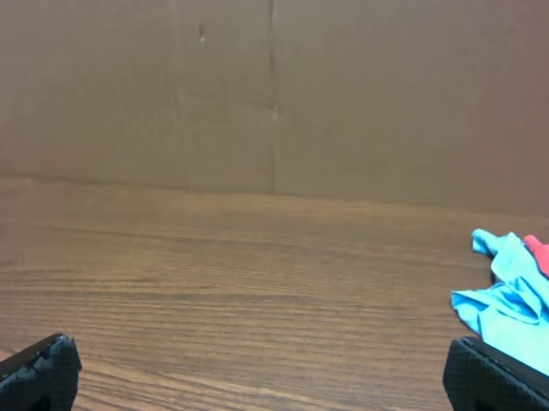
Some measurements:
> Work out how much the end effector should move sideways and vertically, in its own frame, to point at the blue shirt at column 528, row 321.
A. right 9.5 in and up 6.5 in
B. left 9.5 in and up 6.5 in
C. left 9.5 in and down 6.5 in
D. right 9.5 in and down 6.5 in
D
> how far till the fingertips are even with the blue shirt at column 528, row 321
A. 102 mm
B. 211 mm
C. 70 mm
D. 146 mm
B
